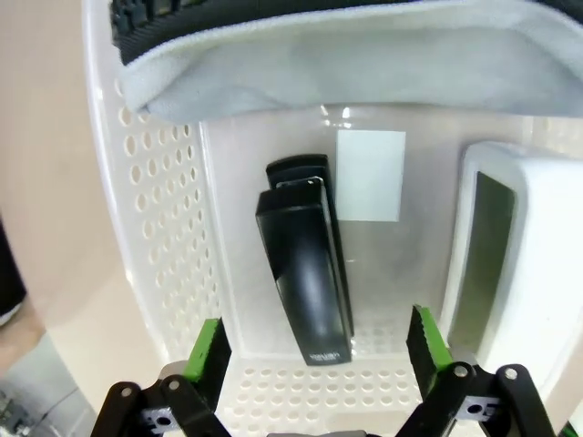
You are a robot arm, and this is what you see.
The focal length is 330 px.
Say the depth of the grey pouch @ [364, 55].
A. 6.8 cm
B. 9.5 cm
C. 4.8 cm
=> B. 9.5 cm
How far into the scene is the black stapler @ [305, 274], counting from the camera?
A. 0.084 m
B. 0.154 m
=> B. 0.154 m
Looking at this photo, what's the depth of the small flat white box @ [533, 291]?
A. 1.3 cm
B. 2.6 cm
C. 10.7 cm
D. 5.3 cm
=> C. 10.7 cm
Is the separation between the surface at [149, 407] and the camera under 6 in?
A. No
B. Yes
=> B. Yes
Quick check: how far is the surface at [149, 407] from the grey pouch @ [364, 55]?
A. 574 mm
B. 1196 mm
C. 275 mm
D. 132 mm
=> D. 132 mm
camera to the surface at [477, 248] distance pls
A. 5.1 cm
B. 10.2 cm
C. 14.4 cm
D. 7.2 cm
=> C. 14.4 cm
